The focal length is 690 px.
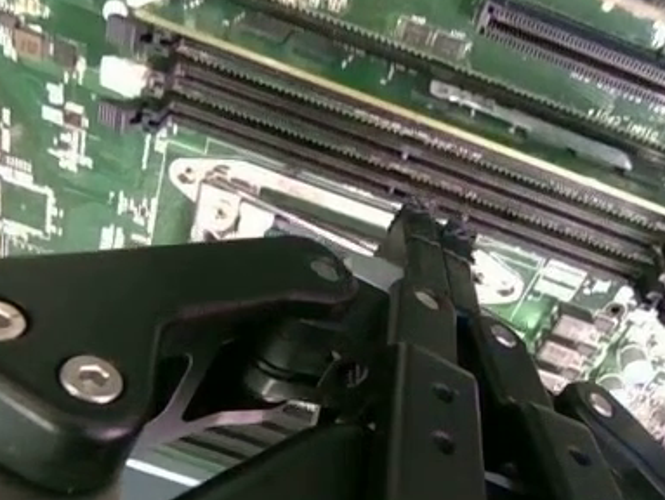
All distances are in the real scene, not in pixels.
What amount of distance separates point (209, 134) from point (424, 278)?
0.263 ft

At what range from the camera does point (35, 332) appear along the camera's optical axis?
74 mm

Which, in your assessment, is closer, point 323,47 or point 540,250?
point 323,47

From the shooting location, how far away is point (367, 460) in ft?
0.27

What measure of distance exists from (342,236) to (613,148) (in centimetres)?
7.4

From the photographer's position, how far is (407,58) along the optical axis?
16.1cm

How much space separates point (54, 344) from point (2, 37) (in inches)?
5.35

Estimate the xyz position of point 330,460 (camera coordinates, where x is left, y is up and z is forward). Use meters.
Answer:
(0.000, -0.025, 0.080)

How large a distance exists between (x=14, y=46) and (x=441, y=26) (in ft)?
0.35

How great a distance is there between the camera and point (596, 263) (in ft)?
0.59

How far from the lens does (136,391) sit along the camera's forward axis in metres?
0.07

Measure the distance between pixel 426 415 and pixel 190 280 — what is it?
0.04m

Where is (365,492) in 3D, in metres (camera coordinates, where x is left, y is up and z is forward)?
(-0.004, -0.027, 0.075)

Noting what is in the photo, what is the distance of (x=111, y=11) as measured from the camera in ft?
0.53

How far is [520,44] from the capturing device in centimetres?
14.9

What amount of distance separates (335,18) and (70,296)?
10.6 cm

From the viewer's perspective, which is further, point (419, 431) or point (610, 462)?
point (610, 462)

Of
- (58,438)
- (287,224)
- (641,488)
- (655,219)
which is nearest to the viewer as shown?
(58,438)

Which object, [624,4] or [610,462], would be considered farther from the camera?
[624,4]

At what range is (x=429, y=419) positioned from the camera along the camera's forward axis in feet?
0.27

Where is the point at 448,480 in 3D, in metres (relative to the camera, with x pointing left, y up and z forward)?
(-0.013, -0.025, 0.074)

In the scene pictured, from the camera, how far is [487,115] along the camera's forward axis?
147 mm

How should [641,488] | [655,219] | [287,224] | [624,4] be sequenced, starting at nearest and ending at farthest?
[641,488], [624,4], [655,219], [287,224]
